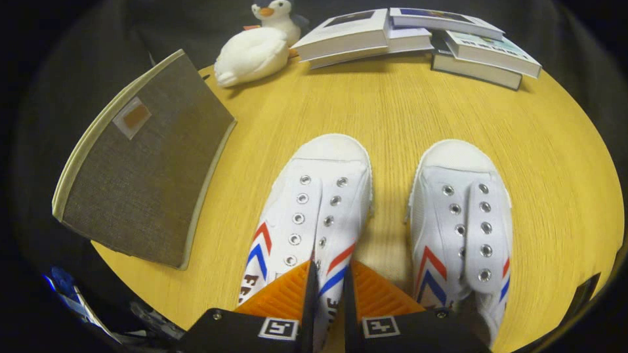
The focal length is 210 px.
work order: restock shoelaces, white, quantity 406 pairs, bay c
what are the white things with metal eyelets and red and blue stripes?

a pair of sneakers

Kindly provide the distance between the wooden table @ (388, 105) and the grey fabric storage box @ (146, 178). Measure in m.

That's roughly 0.309 metres.

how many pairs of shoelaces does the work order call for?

it calls for 406 pairs of shoelaces.

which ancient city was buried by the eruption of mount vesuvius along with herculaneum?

pompeii

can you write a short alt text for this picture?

A gripper reaches toward a pair of white sneakers on a round table, with books, a plush toy and a grey fabric box around them.

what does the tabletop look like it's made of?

light wood

